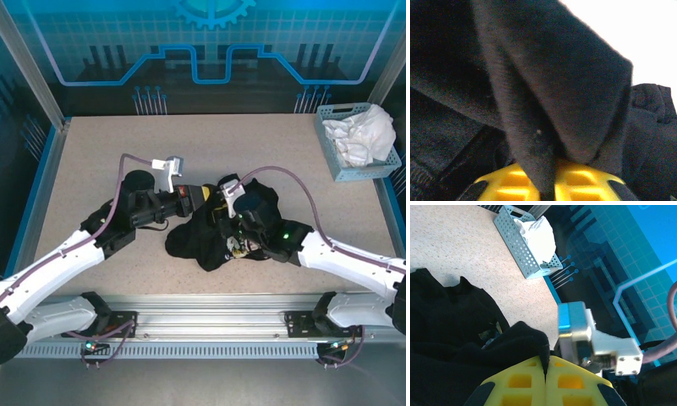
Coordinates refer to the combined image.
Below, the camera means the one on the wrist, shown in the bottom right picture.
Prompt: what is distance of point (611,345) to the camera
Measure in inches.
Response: It's roughly 4.2in from the lens.

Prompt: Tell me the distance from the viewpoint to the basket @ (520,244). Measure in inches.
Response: Estimated at 23.4in.

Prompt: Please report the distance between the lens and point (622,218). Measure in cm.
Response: Estimated at 59.6cm.

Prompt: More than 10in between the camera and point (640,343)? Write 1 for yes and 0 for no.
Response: 1

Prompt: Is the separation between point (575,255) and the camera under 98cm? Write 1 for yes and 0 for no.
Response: 1

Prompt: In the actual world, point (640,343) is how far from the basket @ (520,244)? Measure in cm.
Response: 59.2cm

